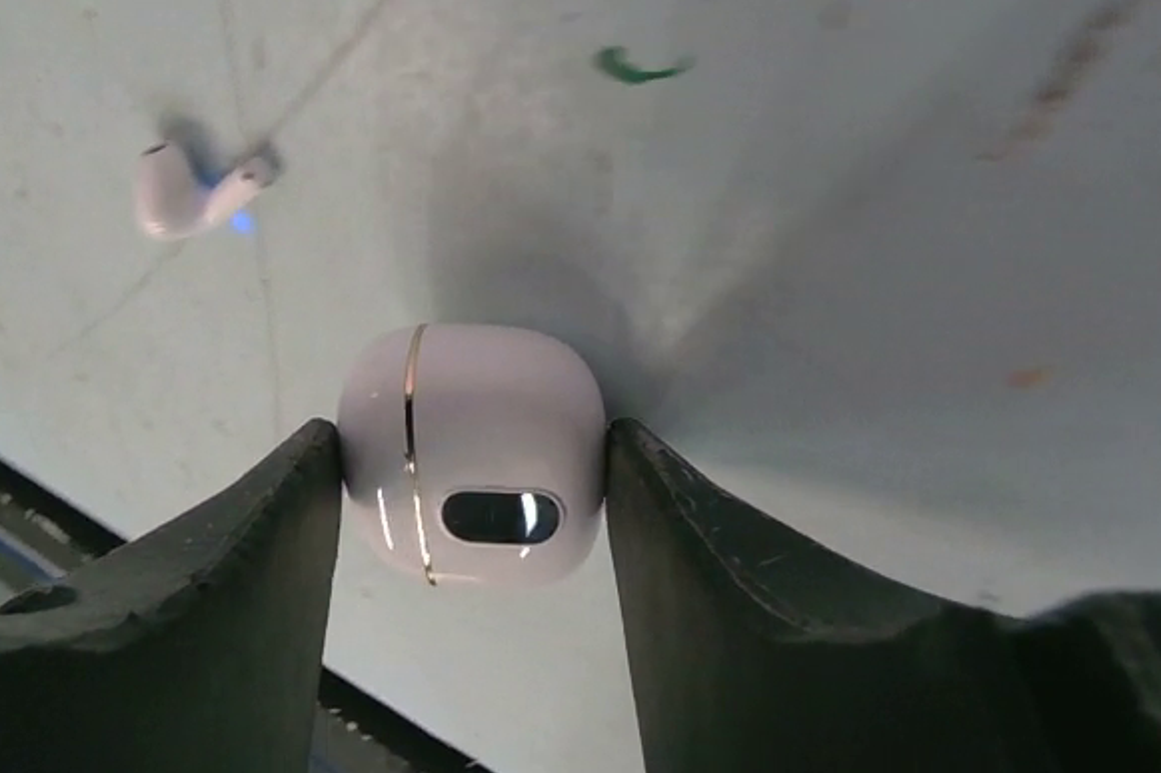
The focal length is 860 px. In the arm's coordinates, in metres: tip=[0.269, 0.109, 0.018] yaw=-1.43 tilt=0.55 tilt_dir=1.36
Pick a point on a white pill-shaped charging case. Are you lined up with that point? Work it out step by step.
White pill-shaped charging case: pixel (472, 404)
Spot straight below the gripper: (472, 434)
Gap right in the picture ≈ 0.004 m
Gap up in the picture ≈ 0.014 m
Picture right, in the arm's axes = (cos(yaw), sin(yaw)) = (cos(-1.43), sin(-1.43)) = (0.140, -0.990)
Picture up, in the arm's axes = (-sin(yaw), cos(yaw)) = (0.990, 0.140)
Move = gap right × picture right + gap up × picture up = 0.004 × (0.140, -0.990) + 0.014 × (0.990, 0.140) = (0.014, -0.002) m
Goal = tip + move = (0.269, 0.109) + (0.014, -0.002) = (0.283, 0.107) m
Distance to move = √(0.014² + (-0.002)²) = 0.014 m
Lined up (within 0.02 m)? 0.014 < 0.02, so yes
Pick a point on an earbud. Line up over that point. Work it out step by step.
Earbud: pixel (184, 208)
Spot straight below the gripper: (472, 434)
Gap right in the picture ≈ -0.064 m
Gap up in the picture ≈ 0.023 m
Picture right, in the arm's axes = (cos(yaw), sin(yaw)) = (cos(-1.43), sin(-1.43)) = (0.140, -0.990)
Picture up, in the arm's axes = (-sin(yaw), cos(yaw)) = (0.990, 0.140)
Move = gap right × picture right + gap up × picture up = -0.064 × (0.140, -0.990) + 0.023 × (0.990, 0.140) = (0.014, 0.067) m
Goal = tip + move = (0.269, 0.109) + (0.014, 0.067) = (0.283, 0.176) m
Distance to move = √(0.014² + 0.067²) = 0.068 m
Lined up before the move (within 0.02 m)? 0.068 ≥ 0.02, so no
